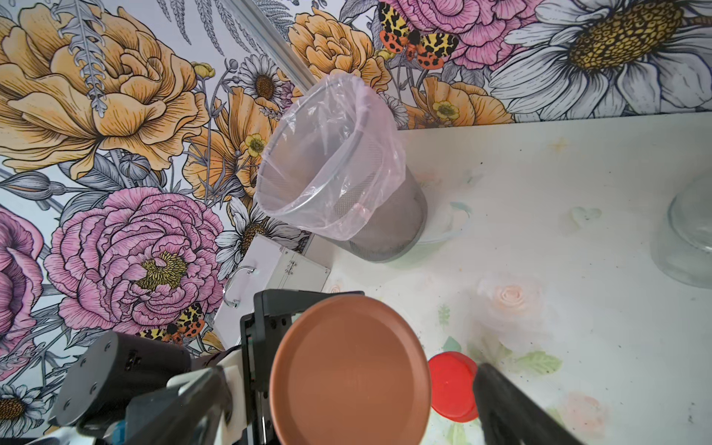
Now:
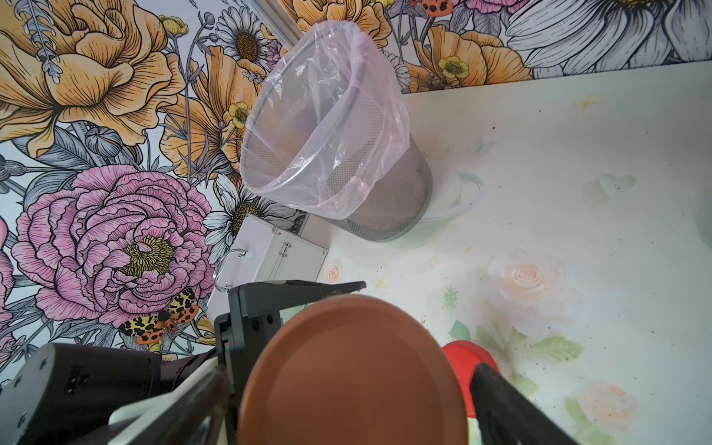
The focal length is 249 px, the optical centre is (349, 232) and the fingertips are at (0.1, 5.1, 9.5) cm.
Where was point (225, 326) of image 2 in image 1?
[249, 323]
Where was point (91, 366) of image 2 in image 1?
[142, 352]
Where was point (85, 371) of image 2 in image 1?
[138, 354]
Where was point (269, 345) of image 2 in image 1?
[289, 331]
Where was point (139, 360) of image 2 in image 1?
[176, 351]
